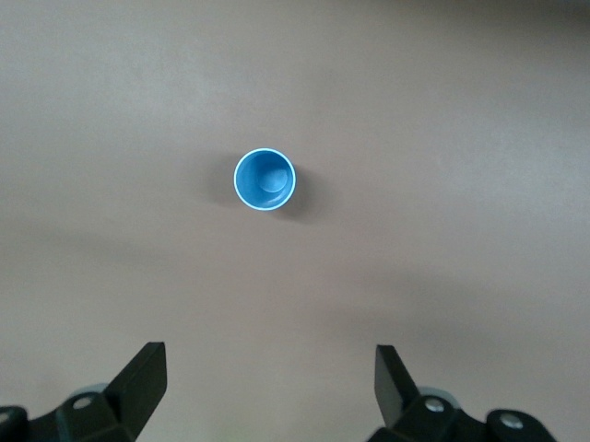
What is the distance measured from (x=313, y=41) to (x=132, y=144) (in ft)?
1.044

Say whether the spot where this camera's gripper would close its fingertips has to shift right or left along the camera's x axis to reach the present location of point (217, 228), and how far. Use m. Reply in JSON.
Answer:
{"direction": "left", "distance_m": 0.118}

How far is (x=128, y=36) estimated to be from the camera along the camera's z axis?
1.733 feet

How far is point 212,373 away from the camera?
0.609 metres

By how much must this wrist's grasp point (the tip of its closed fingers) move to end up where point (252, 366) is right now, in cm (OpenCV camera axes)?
(-6.6, 18.5, 44.2)

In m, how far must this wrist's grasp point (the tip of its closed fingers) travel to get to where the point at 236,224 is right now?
0.419

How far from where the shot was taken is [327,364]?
1.978 ft

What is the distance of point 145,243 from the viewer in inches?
22.71

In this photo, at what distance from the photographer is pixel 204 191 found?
1.846 feet

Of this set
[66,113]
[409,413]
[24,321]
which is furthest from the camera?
[24,321]

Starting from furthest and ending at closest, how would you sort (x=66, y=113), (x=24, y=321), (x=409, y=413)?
1. (x=24, y=321)
2. (x=66, y=113)
3. (x=409, y=413)

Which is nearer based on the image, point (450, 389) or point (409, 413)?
point (409, 413)

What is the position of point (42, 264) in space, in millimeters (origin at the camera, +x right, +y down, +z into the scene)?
(-421, 70, 585)

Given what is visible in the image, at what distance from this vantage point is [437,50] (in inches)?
20.61

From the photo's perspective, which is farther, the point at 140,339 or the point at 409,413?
the point at 140,339

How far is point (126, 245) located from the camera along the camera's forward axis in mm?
578

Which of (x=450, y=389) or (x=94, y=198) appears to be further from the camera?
(x=450, y=389)

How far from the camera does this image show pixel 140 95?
0.541m

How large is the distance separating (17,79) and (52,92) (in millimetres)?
53

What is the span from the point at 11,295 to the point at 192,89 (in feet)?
1.507

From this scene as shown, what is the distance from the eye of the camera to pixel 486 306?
0.582 metres

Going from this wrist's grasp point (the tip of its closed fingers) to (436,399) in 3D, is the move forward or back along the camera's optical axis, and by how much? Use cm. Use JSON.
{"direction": "back", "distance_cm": 5.7}

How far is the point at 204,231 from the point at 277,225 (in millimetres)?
118

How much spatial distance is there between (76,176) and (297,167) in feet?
1.154

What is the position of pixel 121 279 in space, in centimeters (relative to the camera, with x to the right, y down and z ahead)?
(-29.1, 9.4, 58.7)

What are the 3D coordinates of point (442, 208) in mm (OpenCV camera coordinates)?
(228, -22, 560)

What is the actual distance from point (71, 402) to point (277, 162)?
47.0 centimetres
